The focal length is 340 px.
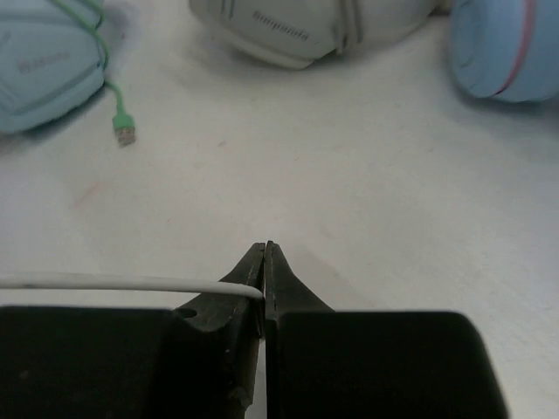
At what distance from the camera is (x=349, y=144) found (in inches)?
8.68

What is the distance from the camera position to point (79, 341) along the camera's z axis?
0.105 ft

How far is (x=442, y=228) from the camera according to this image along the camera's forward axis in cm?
18.2

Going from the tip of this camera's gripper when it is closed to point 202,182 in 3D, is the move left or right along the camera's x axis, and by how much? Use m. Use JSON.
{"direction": "left", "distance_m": 0.046}

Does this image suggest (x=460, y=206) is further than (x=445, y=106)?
No

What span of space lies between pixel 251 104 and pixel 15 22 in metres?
0.176

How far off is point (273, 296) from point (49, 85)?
0.277 metres

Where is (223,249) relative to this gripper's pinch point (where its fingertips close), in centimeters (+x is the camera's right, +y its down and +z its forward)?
(-2.8, 0.4, 5.6)

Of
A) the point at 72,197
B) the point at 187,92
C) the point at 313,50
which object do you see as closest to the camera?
the point at 313,50

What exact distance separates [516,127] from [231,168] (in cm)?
17.7

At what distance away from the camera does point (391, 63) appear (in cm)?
24.5

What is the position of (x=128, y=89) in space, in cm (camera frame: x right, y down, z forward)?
(-13.3, -11.1, 30.0)

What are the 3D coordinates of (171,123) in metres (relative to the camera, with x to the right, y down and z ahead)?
(-0.085, -0.071, 0.267)

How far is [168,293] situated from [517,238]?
7.57 inches

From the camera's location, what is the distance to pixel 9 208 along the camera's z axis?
26.4cm

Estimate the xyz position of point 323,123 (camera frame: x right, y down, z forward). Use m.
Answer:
(0.030, -0.062, 0.233)

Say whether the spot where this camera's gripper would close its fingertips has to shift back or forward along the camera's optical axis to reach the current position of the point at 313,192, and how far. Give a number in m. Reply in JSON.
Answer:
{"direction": "forward", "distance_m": 0.061}

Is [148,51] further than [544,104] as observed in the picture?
Yes

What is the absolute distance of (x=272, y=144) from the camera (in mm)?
235

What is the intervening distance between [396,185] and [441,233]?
1.48 inches

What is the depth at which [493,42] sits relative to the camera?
165 mm

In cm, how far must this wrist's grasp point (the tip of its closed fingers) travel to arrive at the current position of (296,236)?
5.2

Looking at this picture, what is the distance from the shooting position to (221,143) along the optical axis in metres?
0.246

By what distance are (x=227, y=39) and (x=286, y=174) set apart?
10.9cm

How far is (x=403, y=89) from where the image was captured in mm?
231

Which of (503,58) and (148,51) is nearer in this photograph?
(503,58)

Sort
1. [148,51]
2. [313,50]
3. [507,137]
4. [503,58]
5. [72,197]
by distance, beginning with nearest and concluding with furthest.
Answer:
[503,58]
[507,137]
[313,50]
[72,197]
[148,51]
